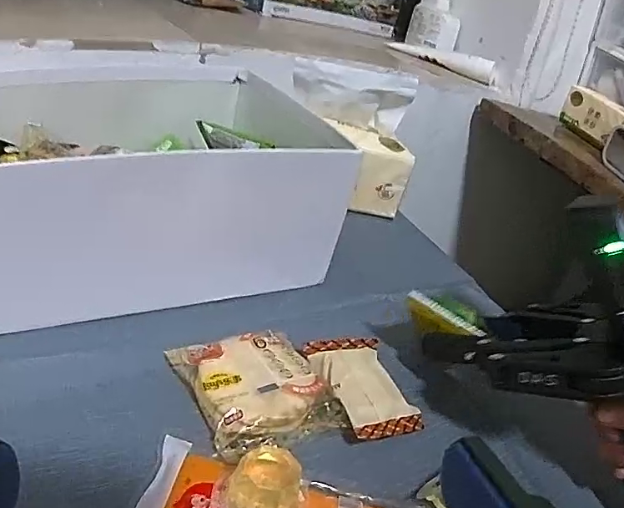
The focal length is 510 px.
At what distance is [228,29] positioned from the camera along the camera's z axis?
637mm

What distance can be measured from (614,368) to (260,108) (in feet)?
1.202

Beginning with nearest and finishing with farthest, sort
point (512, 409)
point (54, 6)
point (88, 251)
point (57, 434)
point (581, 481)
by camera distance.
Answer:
1. point (57, 434)
2. point (88, 251)
3. point (581, 481)
4. point (512, 409)
5. point (54, 6)

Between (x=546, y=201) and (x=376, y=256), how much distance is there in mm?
747

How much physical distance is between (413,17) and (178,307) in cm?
80.4

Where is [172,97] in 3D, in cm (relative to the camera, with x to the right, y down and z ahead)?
(-12.9, -15.1, 46.0)

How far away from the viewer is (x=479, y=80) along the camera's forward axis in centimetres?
82.2

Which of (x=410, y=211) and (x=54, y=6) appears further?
(x=410, y=211)

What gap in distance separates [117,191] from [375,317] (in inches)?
8.77

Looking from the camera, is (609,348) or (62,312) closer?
(609,348)

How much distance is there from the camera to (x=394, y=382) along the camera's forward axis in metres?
0.346

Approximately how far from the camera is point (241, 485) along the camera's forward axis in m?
0.212

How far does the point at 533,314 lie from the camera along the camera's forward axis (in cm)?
34.5

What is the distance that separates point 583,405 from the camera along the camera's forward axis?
1.251 feet

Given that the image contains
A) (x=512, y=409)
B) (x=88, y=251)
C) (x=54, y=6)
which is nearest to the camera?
(x=88, y=251)

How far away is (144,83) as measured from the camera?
438 millimetres

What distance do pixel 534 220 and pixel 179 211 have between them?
96.4 cm

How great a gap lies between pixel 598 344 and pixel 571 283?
47.43 inches

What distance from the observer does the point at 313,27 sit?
32.53 inches

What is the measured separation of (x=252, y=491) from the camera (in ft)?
0.689

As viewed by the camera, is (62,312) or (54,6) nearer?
(62,312)

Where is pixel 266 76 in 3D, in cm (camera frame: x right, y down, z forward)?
(-4.9, -20.9, 57.9)

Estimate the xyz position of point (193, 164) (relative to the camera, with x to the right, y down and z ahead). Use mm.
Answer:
(-67, -52, 287)
